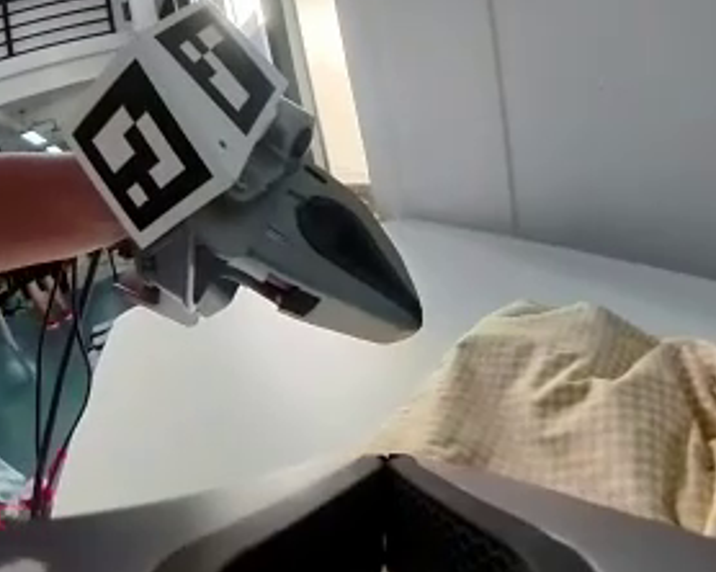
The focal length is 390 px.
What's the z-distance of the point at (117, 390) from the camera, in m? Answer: Roughly 0.370 meters from the viewpoint.
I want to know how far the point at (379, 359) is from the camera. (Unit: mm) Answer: I'd say 333 millimeters.
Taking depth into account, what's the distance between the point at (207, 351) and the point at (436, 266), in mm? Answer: Approximately 307 millimeters.
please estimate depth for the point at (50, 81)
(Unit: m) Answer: It's 3.477 meters away.
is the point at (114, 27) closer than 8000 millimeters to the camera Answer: Yes.
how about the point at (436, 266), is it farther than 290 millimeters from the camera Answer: Yes.
